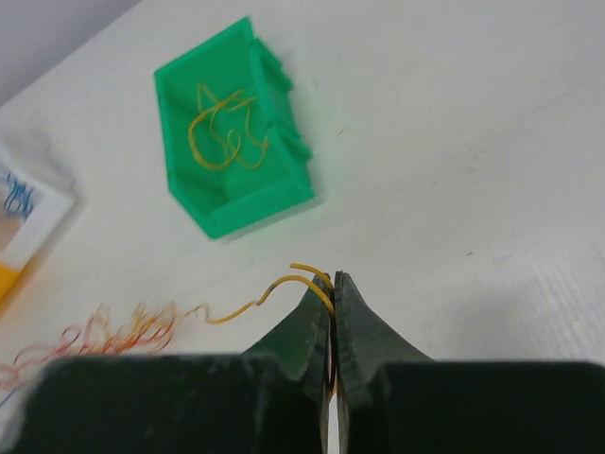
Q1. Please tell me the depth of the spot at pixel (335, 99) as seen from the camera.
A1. 42.5 centimetres

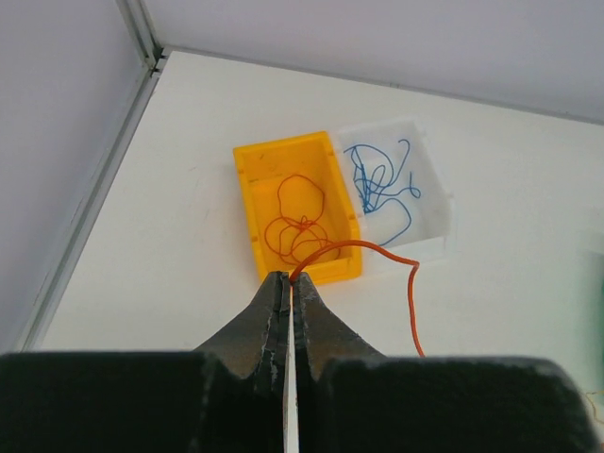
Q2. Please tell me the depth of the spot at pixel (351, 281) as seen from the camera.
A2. 51.9 centimetres

